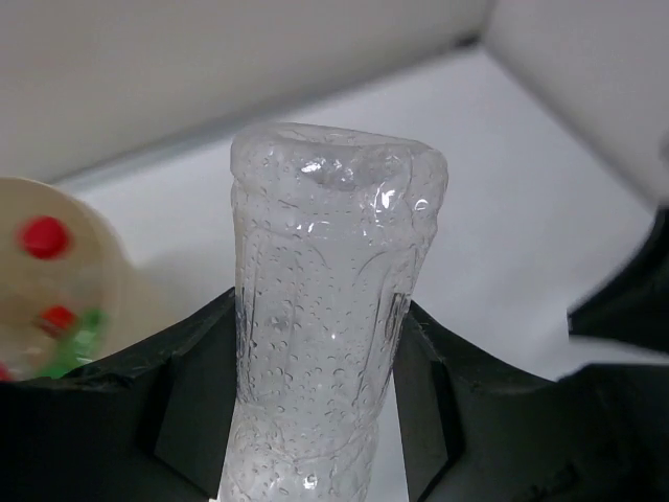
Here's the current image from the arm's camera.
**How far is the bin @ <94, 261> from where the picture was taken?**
around 328 mm

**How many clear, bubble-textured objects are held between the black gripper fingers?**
One clear, bubble-textured object is held between the gripper fingers.

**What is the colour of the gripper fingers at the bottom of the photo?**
The gripper fingers are black.

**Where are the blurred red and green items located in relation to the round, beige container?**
The red and green items are inside the round, beige container.

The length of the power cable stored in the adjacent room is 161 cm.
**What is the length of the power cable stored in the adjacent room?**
161 cm.

